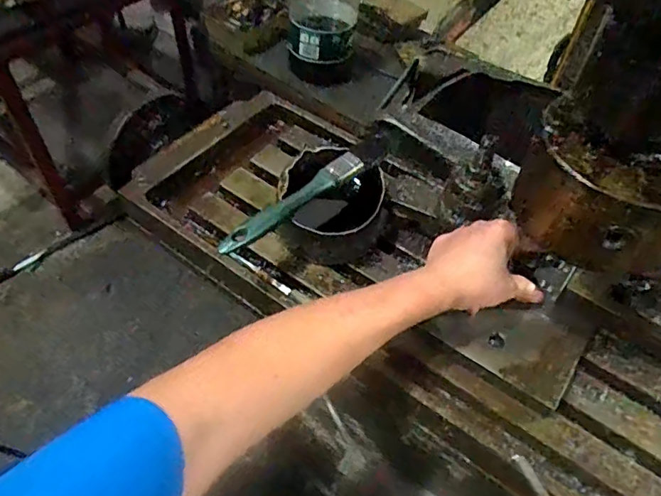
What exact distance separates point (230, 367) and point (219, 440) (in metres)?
0.040

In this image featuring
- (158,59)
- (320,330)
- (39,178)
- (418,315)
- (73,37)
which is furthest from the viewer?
(158,59)

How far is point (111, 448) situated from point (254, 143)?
0.477m

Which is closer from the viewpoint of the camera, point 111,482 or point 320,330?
point 111,482

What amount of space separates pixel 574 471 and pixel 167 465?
333mm

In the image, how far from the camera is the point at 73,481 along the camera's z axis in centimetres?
23.3

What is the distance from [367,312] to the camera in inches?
14.26

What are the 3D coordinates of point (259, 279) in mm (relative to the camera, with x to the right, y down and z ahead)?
(-69, 31, 510)

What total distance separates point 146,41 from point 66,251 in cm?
102.8

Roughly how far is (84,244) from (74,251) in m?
0.039

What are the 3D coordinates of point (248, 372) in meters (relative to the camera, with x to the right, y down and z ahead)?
(-0.048, 0.073, 0.308)

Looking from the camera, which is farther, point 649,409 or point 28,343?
point 28,343

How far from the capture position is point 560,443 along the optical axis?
42.1 cm

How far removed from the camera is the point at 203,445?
0.288 m

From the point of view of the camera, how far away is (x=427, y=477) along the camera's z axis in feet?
1.760

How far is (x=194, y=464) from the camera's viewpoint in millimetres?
287

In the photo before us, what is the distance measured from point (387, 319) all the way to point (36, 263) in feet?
5.036

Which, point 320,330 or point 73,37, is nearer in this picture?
point 320,330

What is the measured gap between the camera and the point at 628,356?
0.471 meters

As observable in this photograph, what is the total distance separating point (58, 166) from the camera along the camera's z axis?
1.708m

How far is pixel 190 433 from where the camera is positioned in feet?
0.921

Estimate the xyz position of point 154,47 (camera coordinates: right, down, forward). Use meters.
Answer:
(-0.758, -0.865, 2.265)

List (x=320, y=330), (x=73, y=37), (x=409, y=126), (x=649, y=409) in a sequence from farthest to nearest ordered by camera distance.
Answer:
1. (x=73, y=37)
2. (x=409, y=126)
3. (x=649, y=409)
4. (x=320, y=330)
